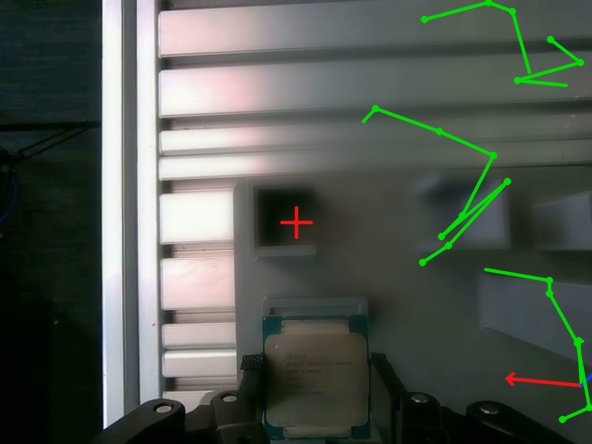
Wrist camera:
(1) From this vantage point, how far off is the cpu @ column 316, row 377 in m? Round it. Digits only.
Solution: 0.15
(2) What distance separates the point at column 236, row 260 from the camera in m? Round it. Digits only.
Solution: 0.22
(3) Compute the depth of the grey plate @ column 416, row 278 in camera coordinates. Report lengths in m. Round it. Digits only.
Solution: 0.21
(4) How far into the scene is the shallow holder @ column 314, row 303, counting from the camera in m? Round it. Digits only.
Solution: 0.20
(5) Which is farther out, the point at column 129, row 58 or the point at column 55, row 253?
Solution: point at column 55, row 253
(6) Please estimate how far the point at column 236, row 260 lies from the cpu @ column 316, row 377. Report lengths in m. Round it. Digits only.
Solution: 0.09
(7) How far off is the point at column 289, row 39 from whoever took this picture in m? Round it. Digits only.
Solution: 0.23
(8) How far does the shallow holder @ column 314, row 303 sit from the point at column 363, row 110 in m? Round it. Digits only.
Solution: 0.12
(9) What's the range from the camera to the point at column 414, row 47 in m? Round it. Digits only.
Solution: 0.23
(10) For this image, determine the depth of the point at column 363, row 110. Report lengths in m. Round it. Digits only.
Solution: 0.23
